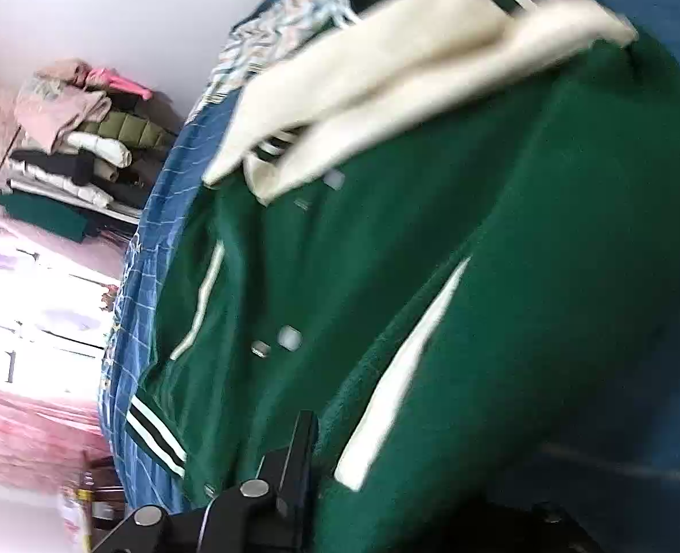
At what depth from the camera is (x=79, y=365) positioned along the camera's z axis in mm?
1586

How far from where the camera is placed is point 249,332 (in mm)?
262

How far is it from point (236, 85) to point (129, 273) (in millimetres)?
480

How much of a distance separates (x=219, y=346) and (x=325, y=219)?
0.135 meters

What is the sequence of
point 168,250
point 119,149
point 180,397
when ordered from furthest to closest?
point 119,149, point 168,250, point 180,397

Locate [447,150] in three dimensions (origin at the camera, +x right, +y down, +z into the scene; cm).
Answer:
(6.6, -8.0, 20.5)

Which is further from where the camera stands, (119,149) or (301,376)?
(119,149)

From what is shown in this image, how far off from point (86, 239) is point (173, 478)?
59.27 inches

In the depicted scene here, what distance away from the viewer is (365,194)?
9.27 inches

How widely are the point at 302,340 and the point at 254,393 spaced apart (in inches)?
2.21

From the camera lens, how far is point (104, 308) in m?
1.635

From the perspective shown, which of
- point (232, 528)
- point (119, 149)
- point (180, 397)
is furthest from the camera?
point (119, 149)

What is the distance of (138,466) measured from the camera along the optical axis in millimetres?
350

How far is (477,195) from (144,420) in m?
0.384

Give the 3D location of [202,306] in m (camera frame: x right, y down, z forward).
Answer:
(-0.149, 0.029, 0.363)

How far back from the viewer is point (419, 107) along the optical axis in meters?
0.226

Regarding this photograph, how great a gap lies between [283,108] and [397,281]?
249 mm

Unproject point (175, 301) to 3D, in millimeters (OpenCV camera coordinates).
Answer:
(-199, 25, 395)

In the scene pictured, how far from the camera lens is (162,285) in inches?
16.20

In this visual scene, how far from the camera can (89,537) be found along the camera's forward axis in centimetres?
104.1

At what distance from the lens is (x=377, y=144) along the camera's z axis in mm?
249

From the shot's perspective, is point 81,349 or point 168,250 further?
point 81,349

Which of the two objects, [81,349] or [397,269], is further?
[81,349]
